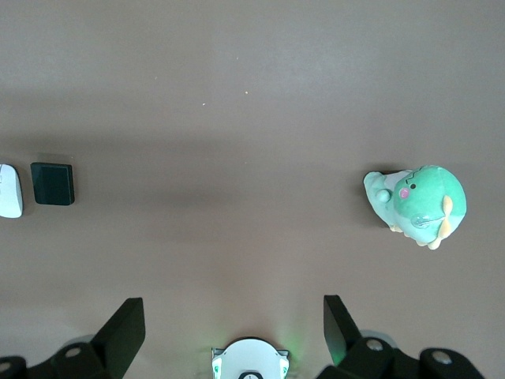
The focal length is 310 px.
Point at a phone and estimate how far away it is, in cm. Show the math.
Pixel: (52, 183)
Edges: (52, 163), (52, 204)
Size in pixels = 204 - 163 = 41 px
Physical size ≈ 8.4 cm
Depth = focal length * physical size / size in pixels = 310 * 8.4 / 41 = 63.5 cm
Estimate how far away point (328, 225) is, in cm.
65.1
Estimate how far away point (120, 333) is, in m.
0.122
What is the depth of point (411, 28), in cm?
54.2
